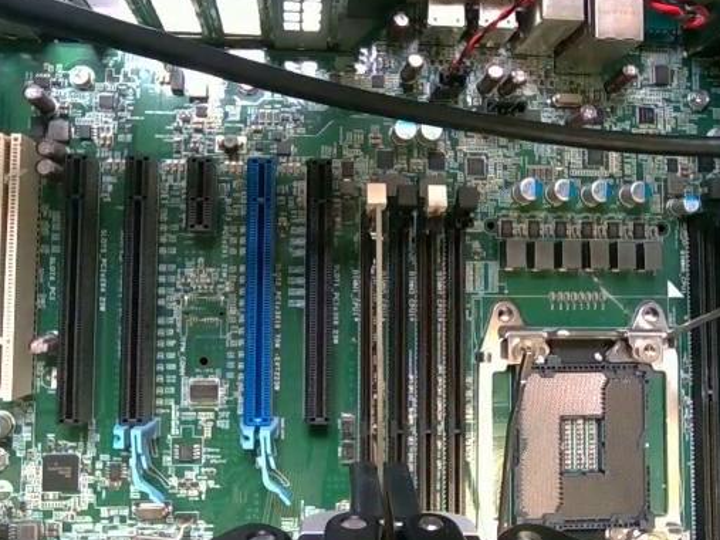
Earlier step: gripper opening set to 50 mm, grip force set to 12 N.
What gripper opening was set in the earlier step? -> 50 mm
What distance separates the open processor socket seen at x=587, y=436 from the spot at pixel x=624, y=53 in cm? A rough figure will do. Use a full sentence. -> As the crow flies, the open processor socket seen at x=587, y=436 to the spot at pixel x=624, y=53 is 14cm.
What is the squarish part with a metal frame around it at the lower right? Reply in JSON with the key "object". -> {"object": "processor socket"}
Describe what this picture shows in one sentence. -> A green computer motherboard seen from above, with a row of long expansion and memory slots, an empty processor socket on the right, and a thick black cable crossing the top.
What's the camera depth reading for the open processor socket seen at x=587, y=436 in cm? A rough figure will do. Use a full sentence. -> Measured from the camera, the open processor socket seen at x=587, y=436 is 21cm away.
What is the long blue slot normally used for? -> Plugging in an expansion card
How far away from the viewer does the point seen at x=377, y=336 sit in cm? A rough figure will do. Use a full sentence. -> The camera sees the point seen at x=377, y=336 at a depth of 20cm.
